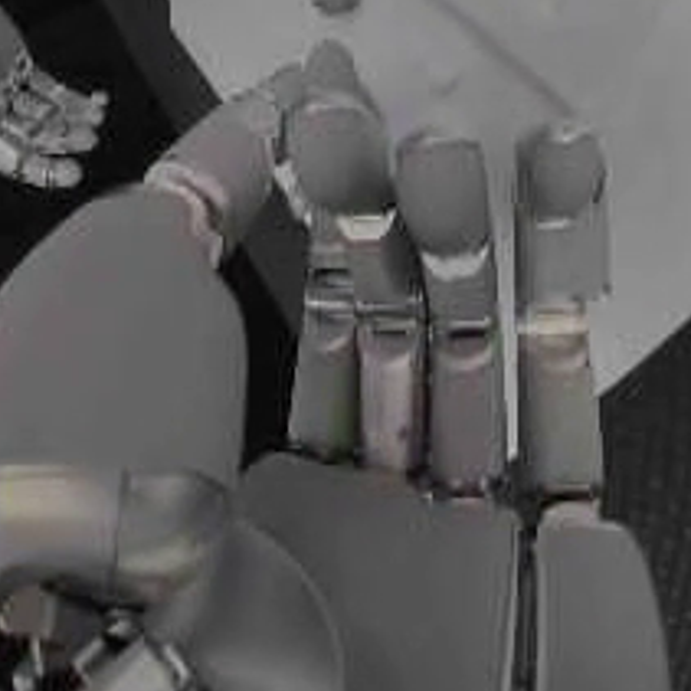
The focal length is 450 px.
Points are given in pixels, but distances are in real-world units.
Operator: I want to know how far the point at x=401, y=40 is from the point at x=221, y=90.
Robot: roughly 0.211 m
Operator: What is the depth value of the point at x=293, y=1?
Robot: roughly 0.198 m
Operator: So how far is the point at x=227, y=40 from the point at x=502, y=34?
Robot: roughly 0.227 m
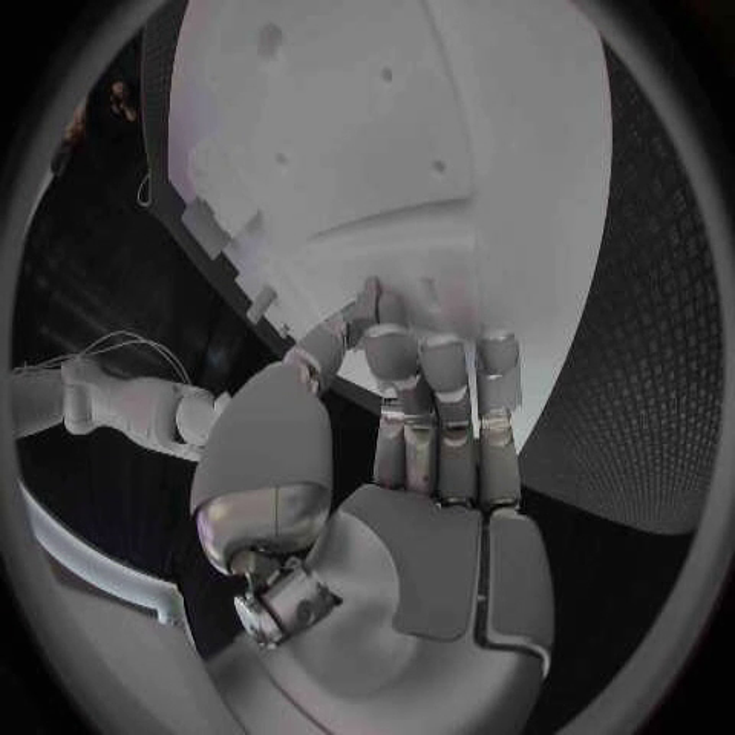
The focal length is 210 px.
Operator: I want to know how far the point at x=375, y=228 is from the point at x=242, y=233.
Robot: roughly 0.166 m
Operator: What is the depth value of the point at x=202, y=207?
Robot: roughly 0.155 m
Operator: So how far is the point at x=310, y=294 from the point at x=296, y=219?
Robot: roughly 0.080 m
